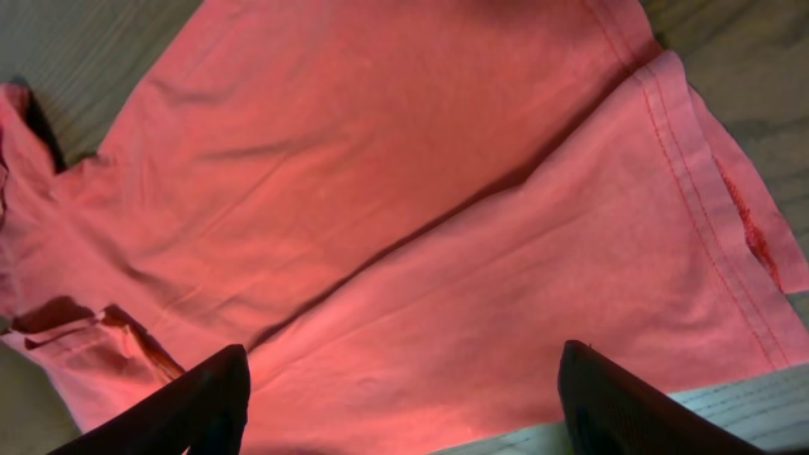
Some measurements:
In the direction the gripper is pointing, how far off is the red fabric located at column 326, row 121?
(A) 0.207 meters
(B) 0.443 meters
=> A
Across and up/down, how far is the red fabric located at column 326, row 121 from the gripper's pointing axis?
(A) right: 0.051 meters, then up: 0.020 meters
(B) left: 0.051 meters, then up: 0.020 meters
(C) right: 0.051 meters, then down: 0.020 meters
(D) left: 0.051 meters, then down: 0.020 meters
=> B
